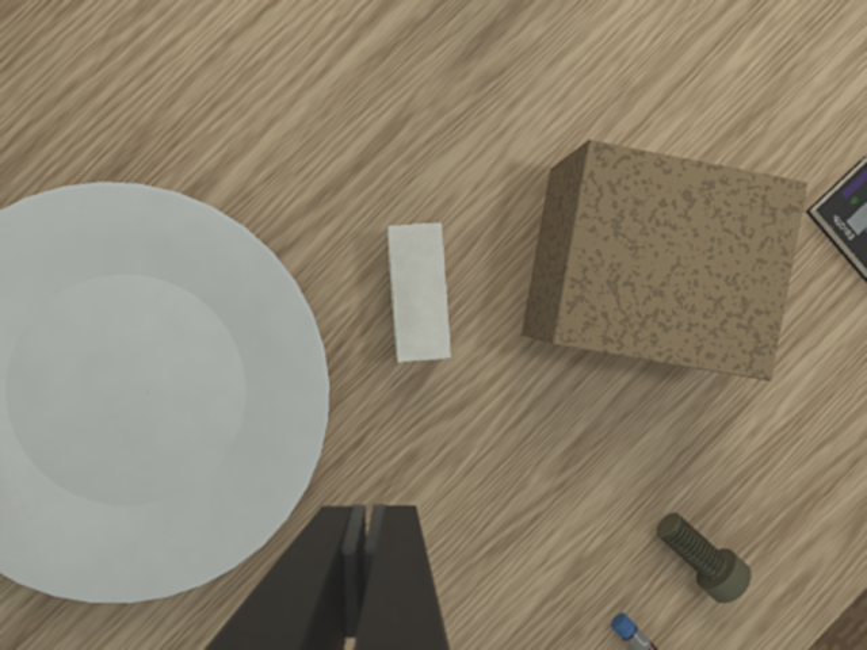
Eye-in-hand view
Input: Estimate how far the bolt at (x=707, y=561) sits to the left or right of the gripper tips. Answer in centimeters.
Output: Right by 18.1 centimeters
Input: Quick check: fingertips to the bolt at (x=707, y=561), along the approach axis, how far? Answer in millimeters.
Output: About 304 millimeters
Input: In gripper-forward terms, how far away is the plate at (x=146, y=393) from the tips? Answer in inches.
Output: About 12.2 inches
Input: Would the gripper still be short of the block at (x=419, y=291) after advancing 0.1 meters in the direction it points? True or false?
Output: True
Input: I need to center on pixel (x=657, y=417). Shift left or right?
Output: Right
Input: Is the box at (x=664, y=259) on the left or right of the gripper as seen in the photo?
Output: Right
